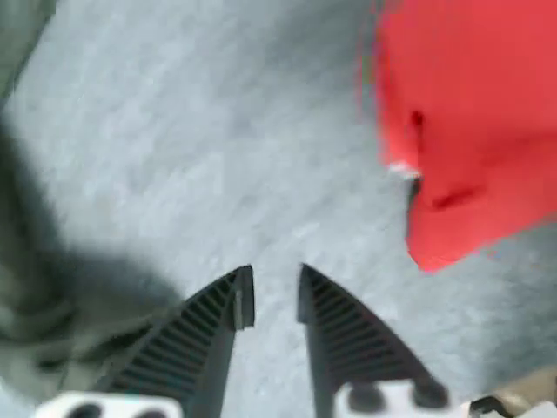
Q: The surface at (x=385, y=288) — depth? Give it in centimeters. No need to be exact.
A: 24cm
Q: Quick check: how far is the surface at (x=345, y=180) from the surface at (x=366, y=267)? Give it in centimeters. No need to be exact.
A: 6cm
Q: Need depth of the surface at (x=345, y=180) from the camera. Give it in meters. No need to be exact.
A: 0.22m
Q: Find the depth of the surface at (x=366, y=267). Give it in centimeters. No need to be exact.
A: 24cm
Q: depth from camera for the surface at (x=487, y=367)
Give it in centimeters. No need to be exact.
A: 26cm
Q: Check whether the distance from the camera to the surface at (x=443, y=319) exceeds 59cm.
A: No
